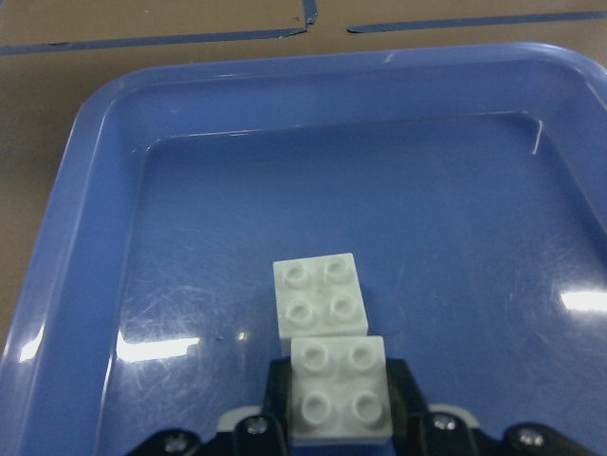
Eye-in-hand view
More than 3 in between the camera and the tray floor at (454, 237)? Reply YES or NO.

YES

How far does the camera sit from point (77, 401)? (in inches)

6.1 in

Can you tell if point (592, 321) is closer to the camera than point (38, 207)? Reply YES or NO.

YES

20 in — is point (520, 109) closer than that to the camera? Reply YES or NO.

YES

